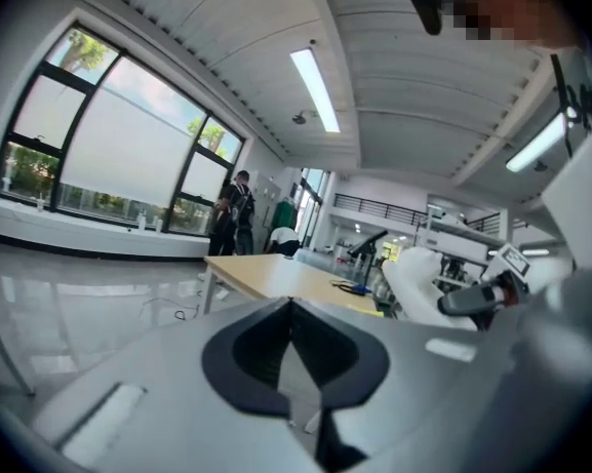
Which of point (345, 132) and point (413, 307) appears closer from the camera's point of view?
point (413, 307)

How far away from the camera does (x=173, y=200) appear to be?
193.1cm

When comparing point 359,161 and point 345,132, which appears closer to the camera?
point 345,132

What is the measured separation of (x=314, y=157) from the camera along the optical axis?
325.7cm

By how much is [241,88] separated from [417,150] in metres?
2.897

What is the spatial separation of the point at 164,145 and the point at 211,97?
991 millimetres

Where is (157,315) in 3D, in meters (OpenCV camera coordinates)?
(-1.172, 0.711, 0.977)

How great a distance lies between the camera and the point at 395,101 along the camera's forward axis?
1.236m

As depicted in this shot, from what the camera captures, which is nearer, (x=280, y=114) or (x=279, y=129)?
(x=280, y=114)

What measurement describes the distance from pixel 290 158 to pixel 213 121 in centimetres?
200.4

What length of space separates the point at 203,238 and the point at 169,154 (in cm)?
153.3

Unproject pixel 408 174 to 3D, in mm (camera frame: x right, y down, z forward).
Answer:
(2143, -1117, 2422)

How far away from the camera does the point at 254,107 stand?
2029 millimetres

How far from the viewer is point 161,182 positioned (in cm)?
170.8

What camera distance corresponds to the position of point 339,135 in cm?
229.8

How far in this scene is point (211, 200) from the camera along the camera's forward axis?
2.581 metres

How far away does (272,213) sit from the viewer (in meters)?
3.176

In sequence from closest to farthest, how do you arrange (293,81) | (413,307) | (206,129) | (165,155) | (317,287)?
(413,307), (317,287), (293,81), (165,155), (206,129)

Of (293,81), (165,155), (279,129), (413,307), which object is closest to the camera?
(413,307)

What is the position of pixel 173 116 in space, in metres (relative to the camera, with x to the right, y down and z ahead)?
(-1.764, -1.717, 1.463)

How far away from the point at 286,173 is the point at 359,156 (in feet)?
6.771

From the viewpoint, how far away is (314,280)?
1.131 metres

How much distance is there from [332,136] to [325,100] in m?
1.204
